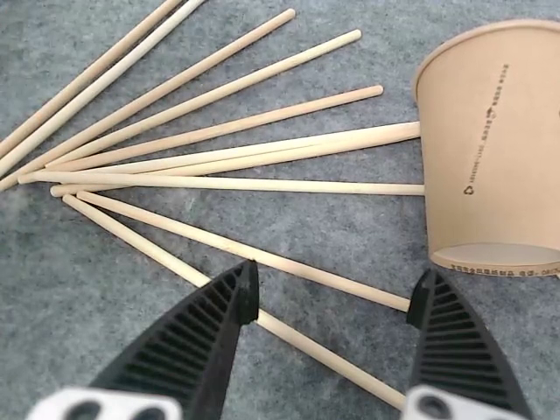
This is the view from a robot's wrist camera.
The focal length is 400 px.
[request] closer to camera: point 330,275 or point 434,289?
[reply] point 434,289
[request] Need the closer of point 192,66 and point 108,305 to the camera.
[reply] point 108,305
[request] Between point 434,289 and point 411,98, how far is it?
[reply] 12.9 cm
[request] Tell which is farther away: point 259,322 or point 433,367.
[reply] point 259,322
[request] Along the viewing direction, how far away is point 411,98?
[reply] 21.8 cm
